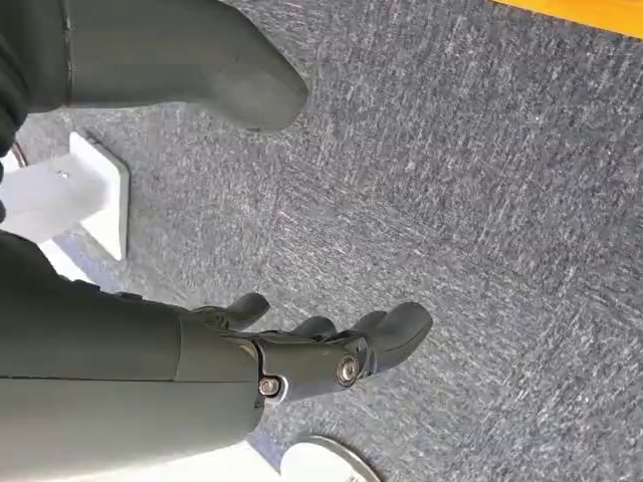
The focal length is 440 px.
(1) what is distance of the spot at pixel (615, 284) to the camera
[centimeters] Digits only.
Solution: 54.3
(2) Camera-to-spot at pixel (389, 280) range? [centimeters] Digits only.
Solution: 74.8
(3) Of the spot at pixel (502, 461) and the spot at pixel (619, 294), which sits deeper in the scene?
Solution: spot at pixel (502, 461)
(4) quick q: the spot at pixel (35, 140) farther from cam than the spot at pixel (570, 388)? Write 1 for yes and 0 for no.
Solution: 1
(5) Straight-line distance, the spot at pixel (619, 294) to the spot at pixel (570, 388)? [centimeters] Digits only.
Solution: 16.0
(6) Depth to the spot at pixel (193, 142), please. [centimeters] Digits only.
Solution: 94.0
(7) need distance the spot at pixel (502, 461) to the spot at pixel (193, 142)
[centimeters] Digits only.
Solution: 85.0
